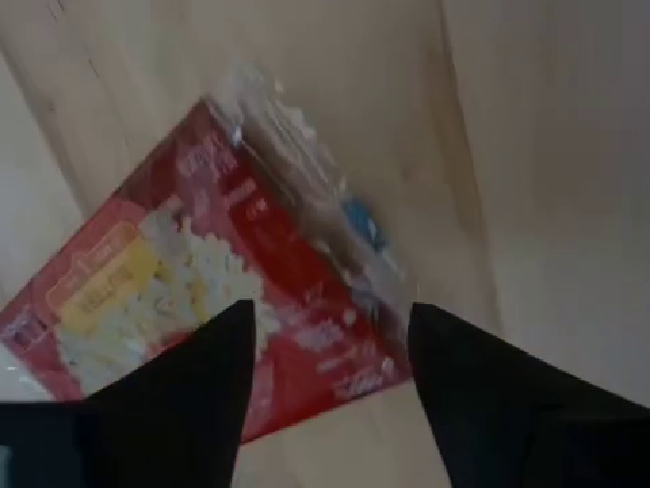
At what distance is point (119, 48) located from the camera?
13.9 cm

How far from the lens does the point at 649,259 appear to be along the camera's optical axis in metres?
0.131

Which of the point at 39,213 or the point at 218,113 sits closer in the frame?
the point at 218,113

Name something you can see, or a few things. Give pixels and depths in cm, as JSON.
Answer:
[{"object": "flat red popcorn packet", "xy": [202, 277], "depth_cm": 15.1}]

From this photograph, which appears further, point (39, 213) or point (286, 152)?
point (39, 213)

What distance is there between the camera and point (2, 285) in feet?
0.643

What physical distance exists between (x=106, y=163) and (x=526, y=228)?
0.476 ft

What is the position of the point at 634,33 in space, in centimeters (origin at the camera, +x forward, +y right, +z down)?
(11.1, 7.5, -5.1)

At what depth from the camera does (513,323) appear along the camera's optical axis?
148mm

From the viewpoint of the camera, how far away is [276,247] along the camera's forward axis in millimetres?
140

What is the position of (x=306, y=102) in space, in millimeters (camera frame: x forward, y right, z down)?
(134, -6, -43)

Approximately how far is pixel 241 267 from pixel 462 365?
8.5 cm

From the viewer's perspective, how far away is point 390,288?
5.77 inches

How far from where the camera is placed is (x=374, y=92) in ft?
0.422

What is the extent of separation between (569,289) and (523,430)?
90 mm

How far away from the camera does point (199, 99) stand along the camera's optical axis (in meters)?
0.139

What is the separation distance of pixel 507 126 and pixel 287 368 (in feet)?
0.346
